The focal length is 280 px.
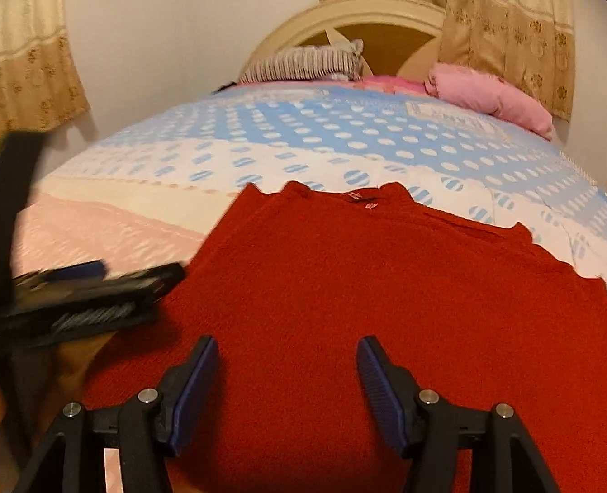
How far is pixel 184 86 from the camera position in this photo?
175.8 centimetres

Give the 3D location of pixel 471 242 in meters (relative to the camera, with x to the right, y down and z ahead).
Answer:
(0.148, -0.006, 0.214)

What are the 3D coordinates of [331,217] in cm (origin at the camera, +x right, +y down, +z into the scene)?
(2.3, -2.4, 22.9)

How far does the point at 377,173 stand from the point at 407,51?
139.1 cm

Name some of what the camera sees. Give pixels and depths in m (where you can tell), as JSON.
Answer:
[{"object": "red sweater", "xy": [397, 309], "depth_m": 0.161}, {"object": "headboard", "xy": [356, 25]}]

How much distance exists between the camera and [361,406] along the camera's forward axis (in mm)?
112

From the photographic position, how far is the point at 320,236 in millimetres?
210

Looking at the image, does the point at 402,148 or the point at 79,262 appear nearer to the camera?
the point at 79,262

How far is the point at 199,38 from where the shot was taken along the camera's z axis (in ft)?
5.148

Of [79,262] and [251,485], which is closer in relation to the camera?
[251,485]

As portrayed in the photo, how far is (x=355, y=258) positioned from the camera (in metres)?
0.193

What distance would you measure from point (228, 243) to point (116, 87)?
1.835 metres

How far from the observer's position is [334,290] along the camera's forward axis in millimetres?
170

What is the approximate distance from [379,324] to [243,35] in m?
2.033

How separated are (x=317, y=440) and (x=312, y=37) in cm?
180.8

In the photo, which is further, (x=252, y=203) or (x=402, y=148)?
(x=402, y=148)

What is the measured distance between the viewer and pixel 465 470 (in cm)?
7.9

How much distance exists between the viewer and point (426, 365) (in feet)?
0.429
